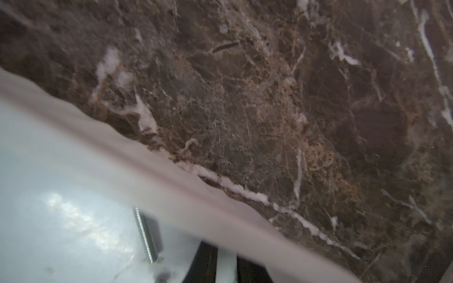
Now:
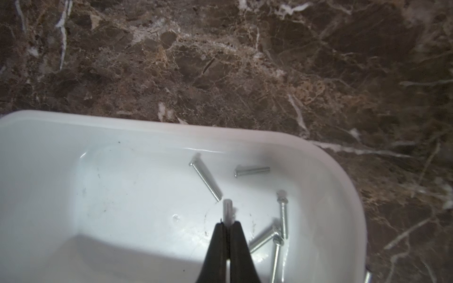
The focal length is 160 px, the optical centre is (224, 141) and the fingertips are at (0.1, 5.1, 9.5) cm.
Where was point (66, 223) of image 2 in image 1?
out of view
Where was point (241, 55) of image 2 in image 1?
[273, 66]
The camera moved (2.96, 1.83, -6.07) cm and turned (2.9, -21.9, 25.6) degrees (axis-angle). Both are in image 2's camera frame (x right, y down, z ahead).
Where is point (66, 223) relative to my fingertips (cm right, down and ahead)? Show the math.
Match in image 1: out of view, so can't triangulate
Depth by eye ≈ 16.7 cm
Right of the camera ≈ -16.6 cm
Down from the camera ≈ 8.0 cm
From the fingertips = (right, down, depth) - fingertips = (-16.6, 8.0, 16.7) - (0.1, 5.1, 9.5) = (-16.7, 2.9, 7.2) cm
Would closing now pinch that exact spot? no
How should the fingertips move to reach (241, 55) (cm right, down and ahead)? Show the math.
Match in image 1: (273, 66)
Lens distortion: small
Without the rotation = (273, 66) rotated by (-2.9, 21.9, -25.6) degrees = (303, 34)
Shift in x = 303 - 241 = 62 px
Pixels from centre = 303 - 224 = 79 px
Depth = (focal length · move right - pixels from centre · move ahead) / shift = (160 · 2.96 - 79 · (-6.07)) / 62 = (473.6 - (-479.53)) / 62 = 953.13 / 62 = 15.4 cm
Right of the camera ≈ 1.7 cm
Down from the camera ≈ -7.8 cm
From the fingertips = (right, down, depth) - fingertips = (1.7, -7.8, 15.4) - (0.1, 5.1, 9.5) = (1.6, -12.9, 5.9) cm
Would closing now pinch that exact spot? no
